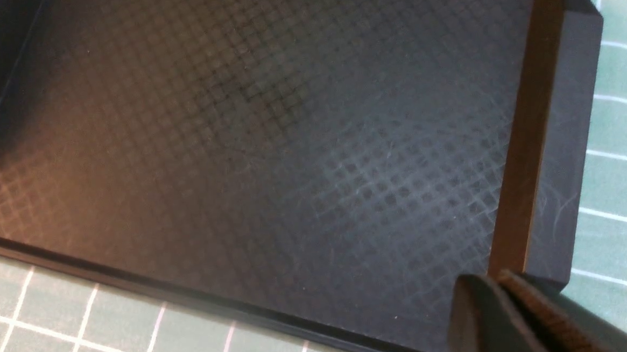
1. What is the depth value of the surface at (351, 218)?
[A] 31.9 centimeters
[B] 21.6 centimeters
[A]
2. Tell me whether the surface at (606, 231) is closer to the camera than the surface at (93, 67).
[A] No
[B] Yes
[B]
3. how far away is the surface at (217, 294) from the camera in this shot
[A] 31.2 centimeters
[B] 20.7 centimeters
[A]
